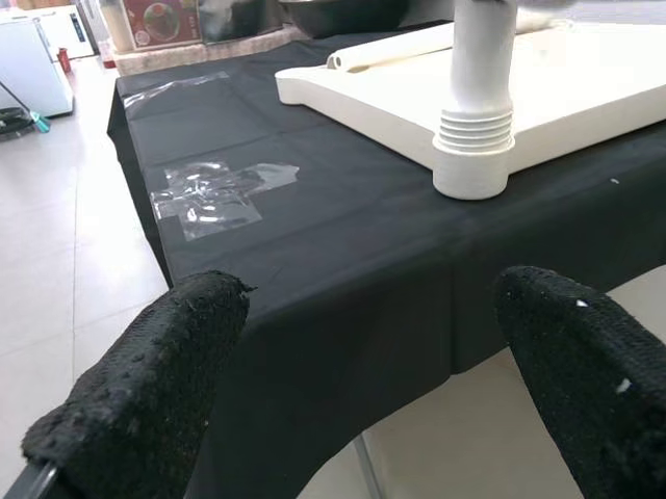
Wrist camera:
Query: Is point (443, 368) nearer than 6 inches to the camera or not? Yes or no?
Result: No
Query: camera to point (321, 77) distance pls
Give it in inches.
Result: It's roughly 19.9 inches from the lens.
Query: Measure the straight-line distance from point (630, 278) to point (443, 368). Give it in inches.
Result: Somewhere around 7.5 inches.
